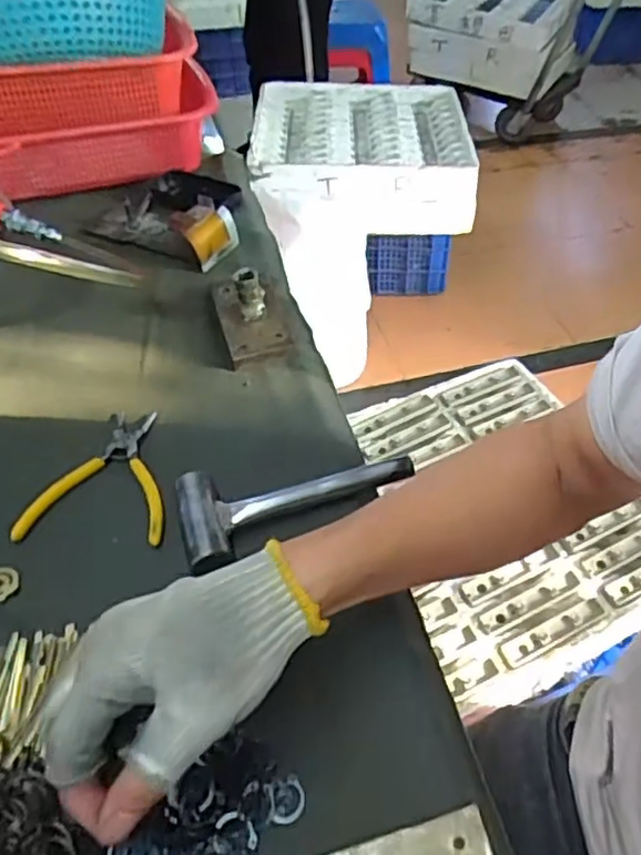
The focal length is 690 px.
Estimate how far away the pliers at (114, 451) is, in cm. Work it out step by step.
Edge pixels: (9, 529), (164, 529)
Actual span across the line of sight ≈ 12.2 cm
Apparent span = 164 - 9 = 155 px
Depth = focal length · actual span / apparent span = 690 · 12.2 / 155 = 54.3 cm
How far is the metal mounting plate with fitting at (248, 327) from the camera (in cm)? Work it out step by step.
Edge pixels: (236, 271), (265, 361)
Actual span across the line of sight ≈ 9.1 cm
Apparent span = √((265 - 236)² + (361 - 271)²) = 95 px
Depth = focal length · actual span / apparent span = 690 · 9.1 / 95 = 66.1 cm
